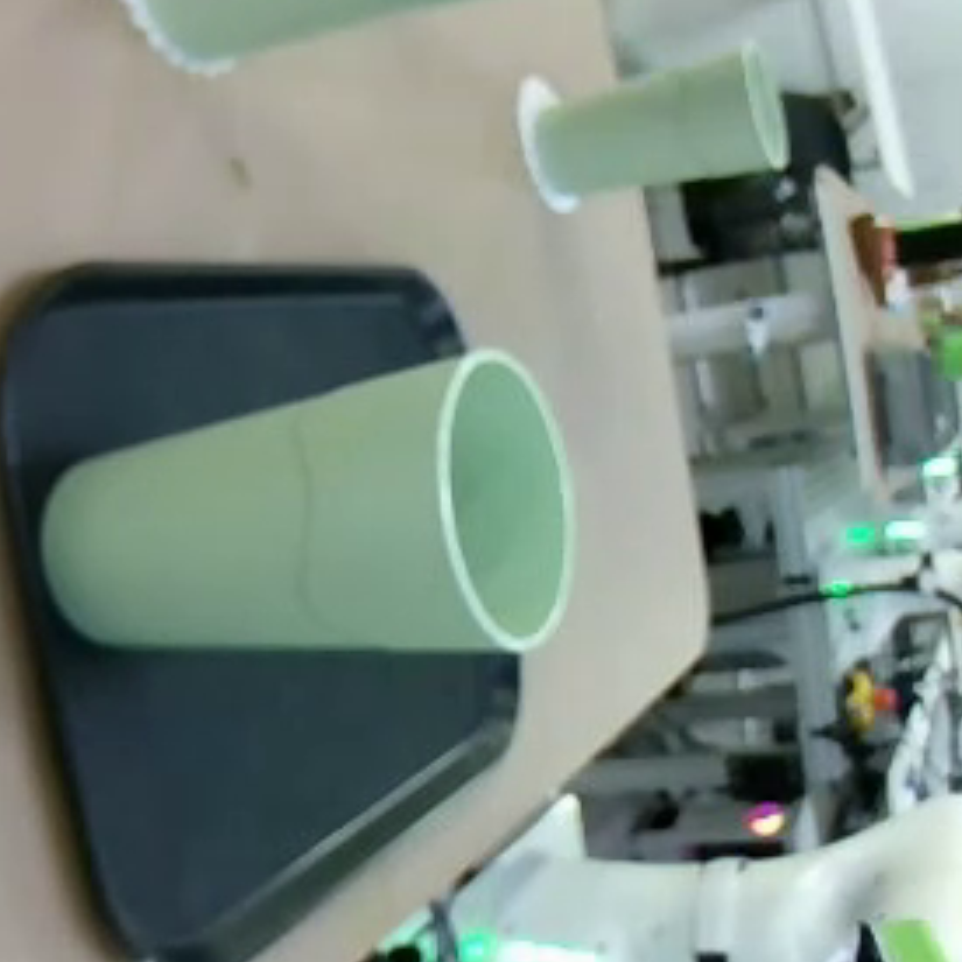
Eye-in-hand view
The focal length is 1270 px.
**Question:** Cutting a taut straight cable from the camera to each object, which object, the pale mint-green cup seen at [687, 124] or the pale green cup seen at [393, 512], gets the shorter cable?
**Answer:** The pale green cup

**Question:** Towing the pale green cup seen at [393, 512] and the pale mint-green cup seen at [687, 124] away from the lens together, is the pale mint-green cup seen at [687, 124] the trailing one?
**Answer:** No

**Question:** If the picture were rotated 270 degrees clockwise, would the pale mint-green cup seen at [687, 124] appear below or above the pale green cup seen at [393, 512]?
**Answer:** Above

**Question:** Which way do you tap the pale green cup seen at [393, 512], right or left in this view, to open the gap between it and the pale mint-green cup seen at [687, 124]?
**Answer:** Left

**Question:** After mirroring the image top-to-bottom, which would appear higher, the pale green cup seen at [393, 512] or the pale mint-green cup seen at [687, 124]?
**Answer:** The pale green cup

